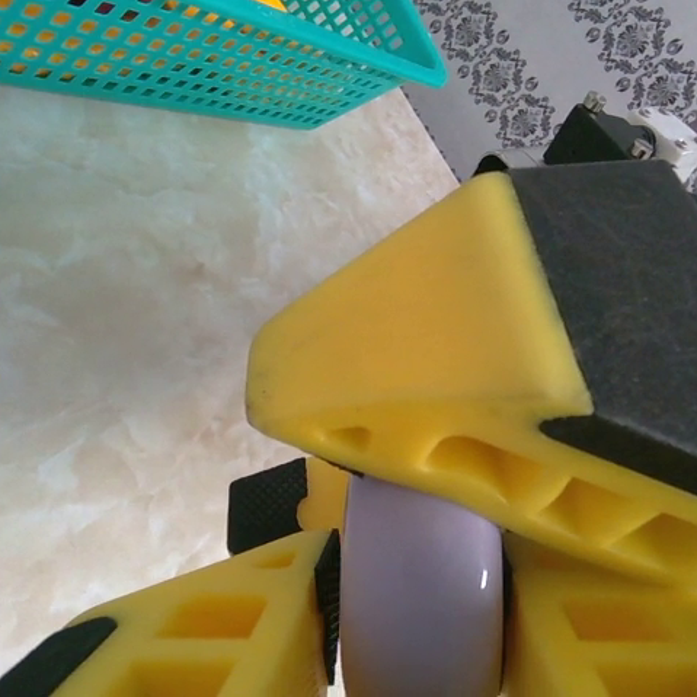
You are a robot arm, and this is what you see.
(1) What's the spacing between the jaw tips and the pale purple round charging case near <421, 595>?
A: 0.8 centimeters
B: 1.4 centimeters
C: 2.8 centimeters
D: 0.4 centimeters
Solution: C
